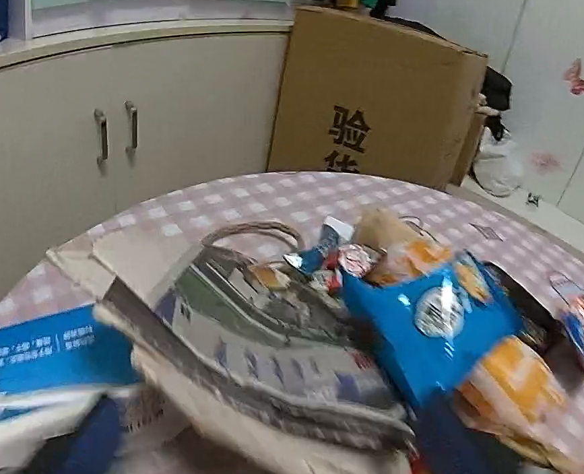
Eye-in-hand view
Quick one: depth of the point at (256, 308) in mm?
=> 168 millimetres
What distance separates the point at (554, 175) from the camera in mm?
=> 1352 millimetres
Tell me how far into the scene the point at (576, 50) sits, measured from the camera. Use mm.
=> 1117 millimetres
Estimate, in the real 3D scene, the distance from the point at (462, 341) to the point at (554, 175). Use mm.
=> 1549 millimetres
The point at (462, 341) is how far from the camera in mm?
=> 151 millimetres
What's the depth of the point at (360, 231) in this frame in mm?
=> 286 millimetres
